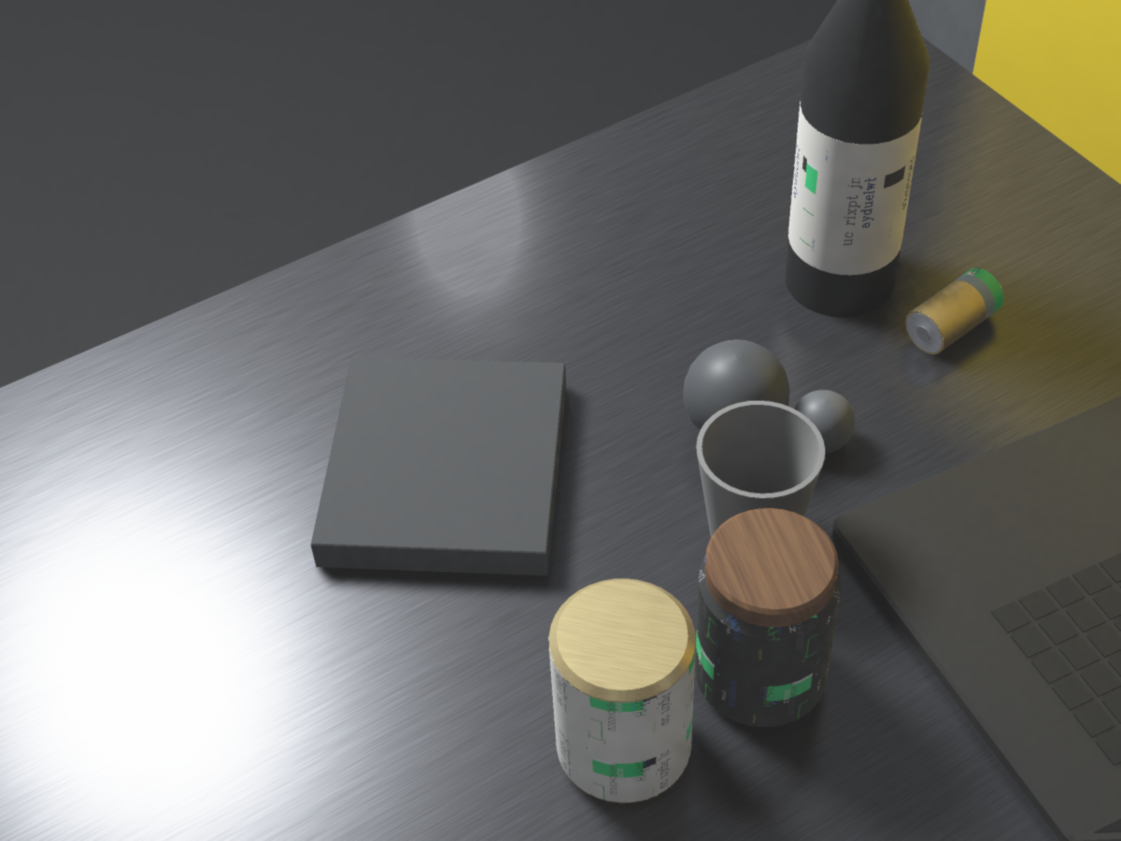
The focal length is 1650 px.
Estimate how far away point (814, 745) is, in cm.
90.8
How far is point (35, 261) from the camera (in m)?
2.59
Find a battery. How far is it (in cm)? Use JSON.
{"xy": [954, 310], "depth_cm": 108.1}
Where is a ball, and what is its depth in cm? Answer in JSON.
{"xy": [732, 379], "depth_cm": 100.5}
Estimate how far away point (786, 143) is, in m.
1.25
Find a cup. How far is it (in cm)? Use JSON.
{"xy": [758, 460], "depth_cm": 99.2}
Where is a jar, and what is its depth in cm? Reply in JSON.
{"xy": [766, 617], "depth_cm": 83.6}
